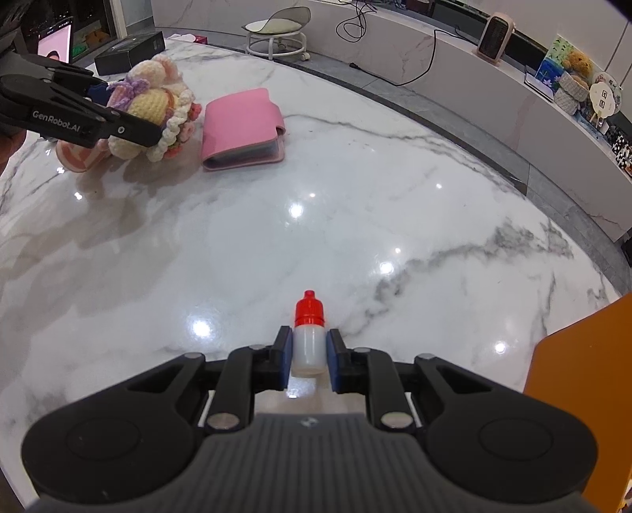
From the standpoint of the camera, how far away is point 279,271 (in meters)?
0.207

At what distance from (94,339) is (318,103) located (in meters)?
0.329

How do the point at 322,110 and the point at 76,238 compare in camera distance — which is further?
the point at 322,110

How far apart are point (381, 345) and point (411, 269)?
0.065 m

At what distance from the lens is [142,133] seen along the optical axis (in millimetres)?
174

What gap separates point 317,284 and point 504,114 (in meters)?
1.250

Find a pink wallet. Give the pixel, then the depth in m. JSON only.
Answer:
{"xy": [241, 130], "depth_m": 0.241}

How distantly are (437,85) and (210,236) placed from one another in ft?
4.193

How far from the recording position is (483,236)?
0.783 ft

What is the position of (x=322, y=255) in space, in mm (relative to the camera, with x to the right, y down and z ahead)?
(8, -8, 216)

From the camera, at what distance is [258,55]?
1108mm

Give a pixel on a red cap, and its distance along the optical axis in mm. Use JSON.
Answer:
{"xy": [309, 311], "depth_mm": 151}

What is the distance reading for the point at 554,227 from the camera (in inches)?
10.16

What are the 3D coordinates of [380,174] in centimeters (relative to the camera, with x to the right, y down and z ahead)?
(6.4, -8.5, 26.1)

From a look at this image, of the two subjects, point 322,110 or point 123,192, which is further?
point 322,110

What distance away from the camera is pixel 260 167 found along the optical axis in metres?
0.253

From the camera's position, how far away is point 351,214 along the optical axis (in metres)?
0.236

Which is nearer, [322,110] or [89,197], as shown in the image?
[89,197]

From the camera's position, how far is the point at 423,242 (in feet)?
0.752
